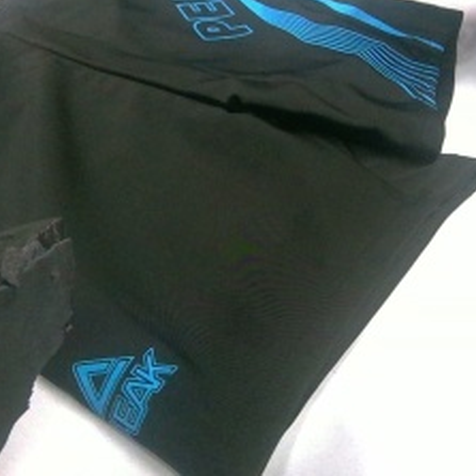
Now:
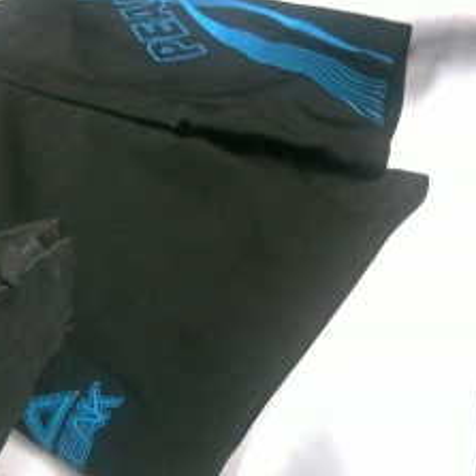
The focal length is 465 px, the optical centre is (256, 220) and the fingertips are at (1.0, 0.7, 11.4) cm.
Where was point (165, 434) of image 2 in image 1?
[221, 404]
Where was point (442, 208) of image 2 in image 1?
out of view
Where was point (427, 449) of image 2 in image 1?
out of view
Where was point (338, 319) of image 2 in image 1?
[392, 302]
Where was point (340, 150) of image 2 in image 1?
[393, 132]
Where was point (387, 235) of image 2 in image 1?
[443, 219]
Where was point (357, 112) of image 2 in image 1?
[410, 95]
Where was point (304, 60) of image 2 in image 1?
[354, 43]
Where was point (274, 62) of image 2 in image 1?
[323, 44]
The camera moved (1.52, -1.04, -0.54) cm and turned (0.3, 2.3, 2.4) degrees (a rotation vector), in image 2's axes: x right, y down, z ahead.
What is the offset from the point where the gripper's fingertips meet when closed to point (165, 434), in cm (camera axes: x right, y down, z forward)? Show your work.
Same point in image 1: (221, 404)
Lens distortion: small
Corrected for the turn = (221, 404) rotated by (-0.3, -2.3, -2.4) degrees = (210, 409)
Parallax in x = 210 − 165 = 45 px
Pixels from centre = 210 − 256 = -46 px
Depth = (focal length × move right − pixels from centre × move ahead) / parallax = (465 × 1.52 − (-46) × (-0.54)) / 45 = (706.8 − 24.84) / 45 = 681.96 / 45 = 15.2 cm
Right of the camera = (x − centre x) × depth / focal length = (165 − 256) × 15.2 / 465 = -3.0 cm
Down from the camera = (y − centre y) × depth / focal length = (434 − 220) × 15.2 / 465 = 7.0 cm
Offset = (right, down, depth) − fingertips = (-3.0, 7.0, 15.2) − (1.0, 0.7, 11.4) = (-4.0, 6.3, 3.8) cm
Is that point where the fingertips would close? no
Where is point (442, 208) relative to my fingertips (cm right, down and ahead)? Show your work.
Same point in image 1: out of view, so can't triangulate
Depth ≈ 25.4 cm
Right of the camera = (x − centre x) × depth / focal length = (442 − 256) × 25.4 / 465 = 10.2 cm
Down from the camera = (y − centre y) × depth / focal length = (208 − 220) × 25.4 / 465 = -0.7 cm
Offset = (right, down, depth) − fingertips = (10.2, -0.7, 25.4) − (1.0, 0.7, 11.4) = (9.2, -1.4, 14.0) cm
Is that point where the fingertips would close? no
